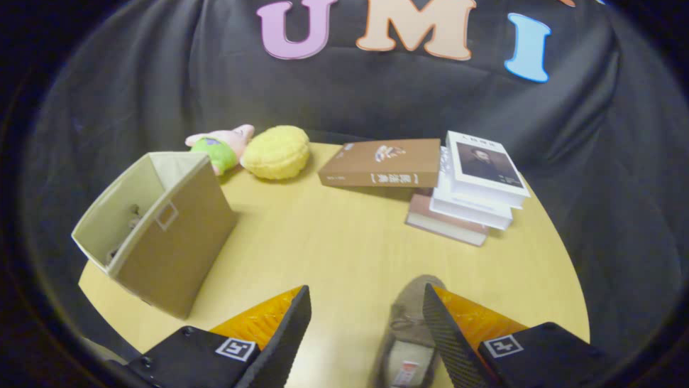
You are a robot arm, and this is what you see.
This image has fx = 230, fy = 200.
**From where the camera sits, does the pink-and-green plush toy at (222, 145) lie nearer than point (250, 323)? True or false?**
false

